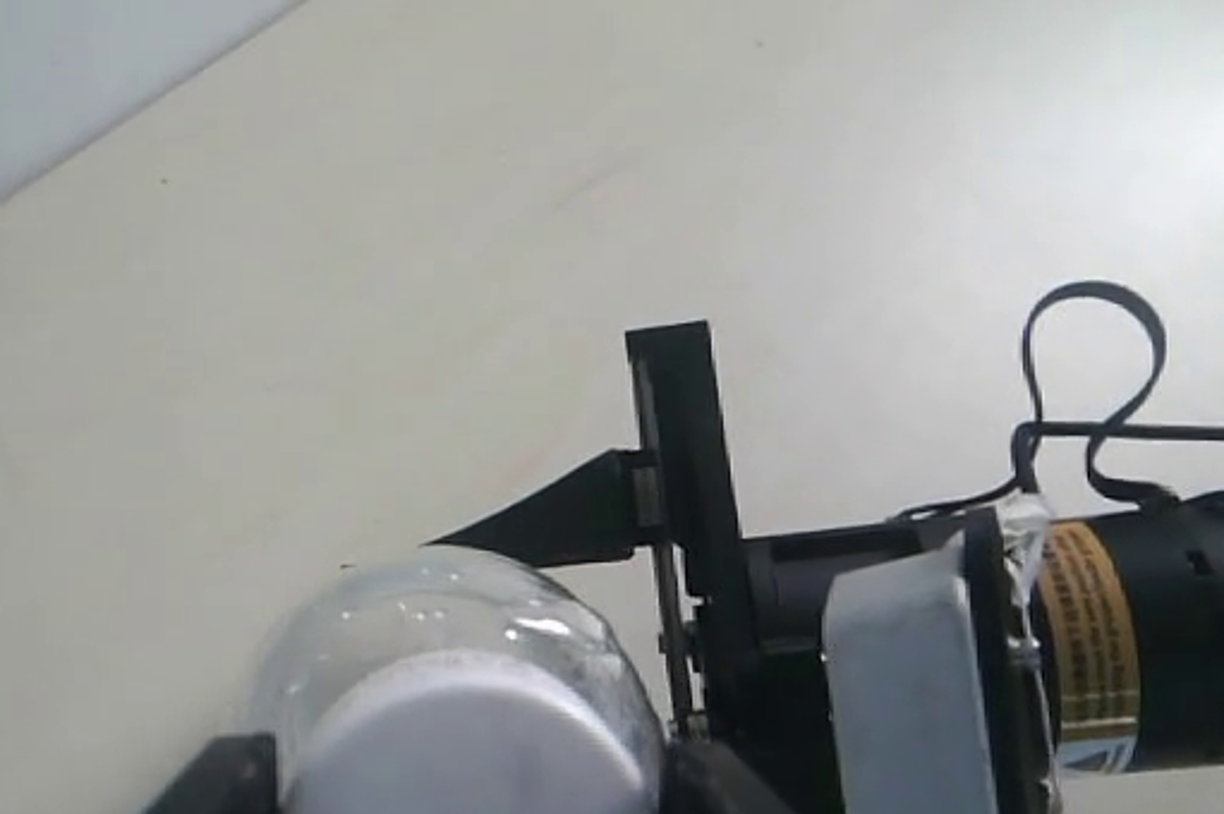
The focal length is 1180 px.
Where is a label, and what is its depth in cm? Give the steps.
Location: (1098, 676)
Edge pixels: (1079, 524), (1104, 771)
Size in the image = √((1104 − 1079)² + (771 − 524)²) = 248 px
Real size ≈ 5.1 cm
Depth = focal length × real size ÷ size in the image = 1180 × 5.1 ÷ 248 = 24.3 cm
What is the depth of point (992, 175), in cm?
47.9
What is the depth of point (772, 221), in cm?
45.4
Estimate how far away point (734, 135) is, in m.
0.474
